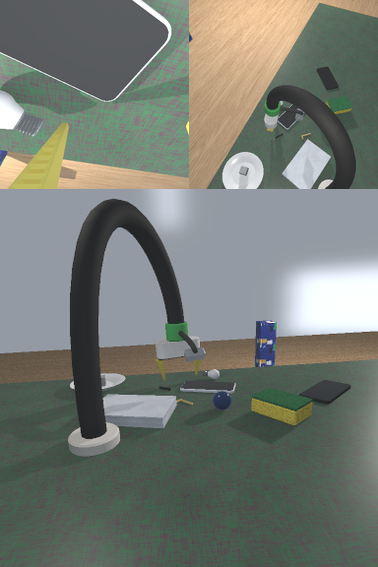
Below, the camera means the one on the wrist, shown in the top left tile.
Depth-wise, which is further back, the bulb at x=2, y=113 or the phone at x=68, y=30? the bulb
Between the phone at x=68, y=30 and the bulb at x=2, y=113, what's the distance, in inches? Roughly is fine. 3 in
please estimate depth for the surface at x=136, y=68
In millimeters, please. 99 mm
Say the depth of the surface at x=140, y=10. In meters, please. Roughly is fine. 0.08 m
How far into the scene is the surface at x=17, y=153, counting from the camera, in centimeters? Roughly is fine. 173 cm
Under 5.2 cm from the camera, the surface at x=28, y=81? no
